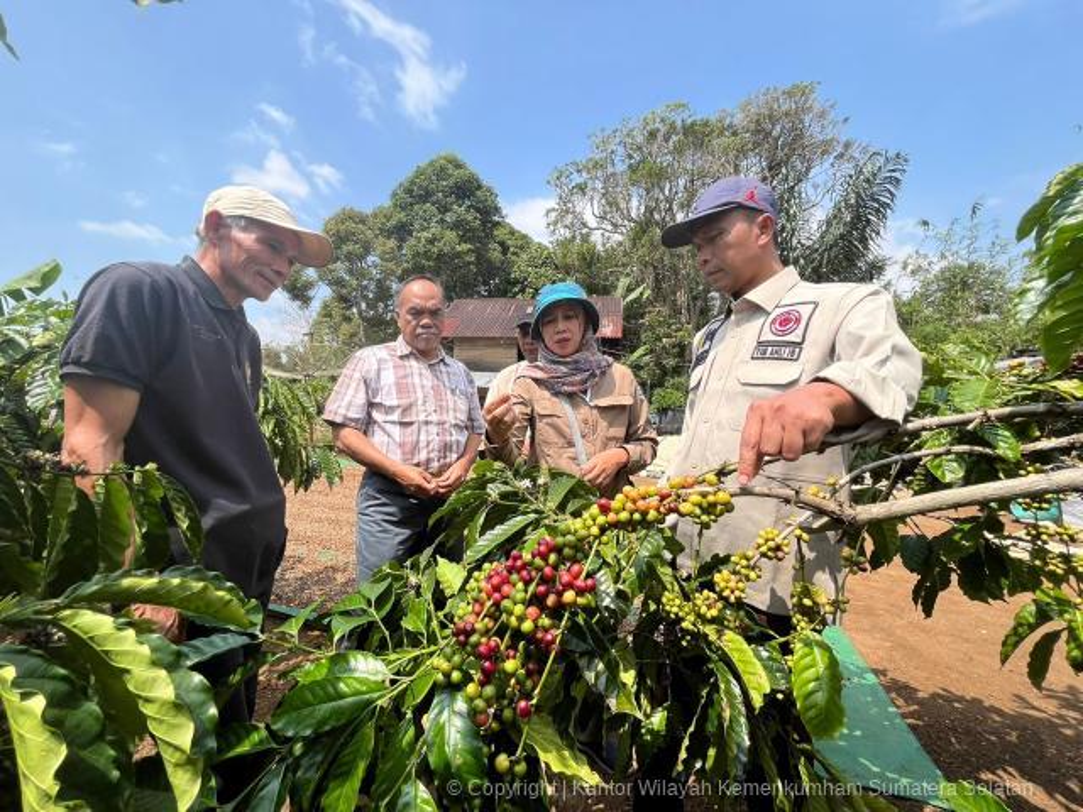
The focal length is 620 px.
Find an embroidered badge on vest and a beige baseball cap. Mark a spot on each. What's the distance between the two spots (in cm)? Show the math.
Embroidered badge on vest: pixel (784, 332), depth ≈ 125.3 cm
Beige baseball cap: pixel (269, 215), depth ≈ 137.8 cm
Gap in the image plane ≈ 112.0 cm
Depth gap = 137.8 - 125.3 = 12.5 cm
Total distance = √(gap in the image plane² + depth gap²) = √(112.0² + 12.5²) = 112.7 cm
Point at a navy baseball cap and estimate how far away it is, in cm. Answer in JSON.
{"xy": [721, 203], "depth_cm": 135.9}
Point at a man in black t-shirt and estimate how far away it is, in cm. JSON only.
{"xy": [193, 389], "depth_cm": 123.6}
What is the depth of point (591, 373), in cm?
178.1
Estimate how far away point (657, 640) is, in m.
0.983
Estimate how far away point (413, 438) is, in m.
1.836
